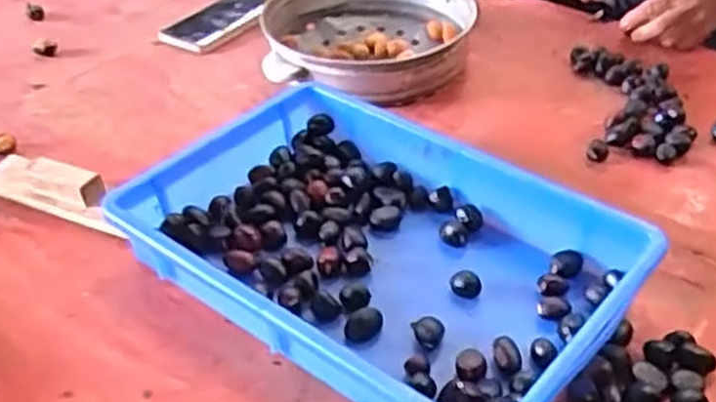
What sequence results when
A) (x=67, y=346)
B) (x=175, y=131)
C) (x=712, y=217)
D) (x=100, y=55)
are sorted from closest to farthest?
(x=67, y=346) → (x=712, y=217) → (x=175, y=131) → (x=100, y=55)

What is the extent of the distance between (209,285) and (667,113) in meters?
0.509

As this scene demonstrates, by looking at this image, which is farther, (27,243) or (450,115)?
(450,115)

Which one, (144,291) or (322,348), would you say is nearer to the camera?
(322,348)

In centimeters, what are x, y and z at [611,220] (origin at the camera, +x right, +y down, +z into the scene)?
(19.8, 1.5, 59.1)

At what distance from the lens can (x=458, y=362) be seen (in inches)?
20.68

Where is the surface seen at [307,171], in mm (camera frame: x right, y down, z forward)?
(-46, -26, 701)

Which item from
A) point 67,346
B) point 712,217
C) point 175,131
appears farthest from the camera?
point 175,131

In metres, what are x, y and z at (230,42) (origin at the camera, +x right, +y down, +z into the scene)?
(-0.164, -0.202, 1.014)

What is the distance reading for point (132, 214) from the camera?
61.8cm

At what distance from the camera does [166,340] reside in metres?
0.572

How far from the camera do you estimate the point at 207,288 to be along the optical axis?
0.560m

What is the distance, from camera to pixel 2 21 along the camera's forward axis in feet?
3.871

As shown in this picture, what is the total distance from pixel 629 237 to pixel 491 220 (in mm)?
119

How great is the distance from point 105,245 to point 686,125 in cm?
57.3

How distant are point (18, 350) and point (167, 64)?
50.1 cm

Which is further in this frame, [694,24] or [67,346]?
[694,24]

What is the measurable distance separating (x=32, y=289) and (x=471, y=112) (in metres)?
0.475

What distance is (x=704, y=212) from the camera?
2.236 feet

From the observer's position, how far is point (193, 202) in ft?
2.236

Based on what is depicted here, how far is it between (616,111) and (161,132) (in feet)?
1.586

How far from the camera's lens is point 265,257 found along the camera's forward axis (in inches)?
24.50

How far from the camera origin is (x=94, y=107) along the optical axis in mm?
889
